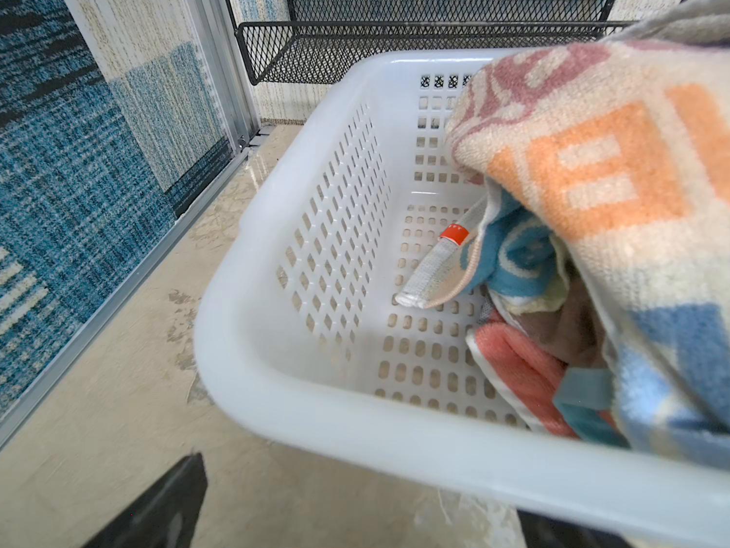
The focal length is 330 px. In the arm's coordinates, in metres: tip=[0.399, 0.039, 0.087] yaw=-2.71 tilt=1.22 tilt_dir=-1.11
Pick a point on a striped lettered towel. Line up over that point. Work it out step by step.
Striped lettered towel: pixel (668, 198)
Going straight down, the gripper lands at: (368, 493)
Error right in the picture ≈ 0.079 m
Error up in the picture ≈ 0.035 m
Picture right, in the arm's axes = (cos(yaw), sin(yaw)) = (cos(-2.71), sin(-2.71)) = (-0.908, -0.418)
Picture up, in the arm's axes = (-sin(yaw), cos(yaw)) = (0.418, -0.908)
Move = error right × picture right + error up × picture up = 0.079 × (-0.908, -0.418) + 0.035 × (0.418, -0.908) = (-0.057, -0.065) m
Target = tip + move = (0.399, 0.039) + (-0.057, -0.065) = (0.342, -0.026) m
Distance to move = √((-0.057)² + (-0.065)²) = 0.086 m
Lined up to begin with (within 0.02 m)? 0.086 ≥ 0.02, so no
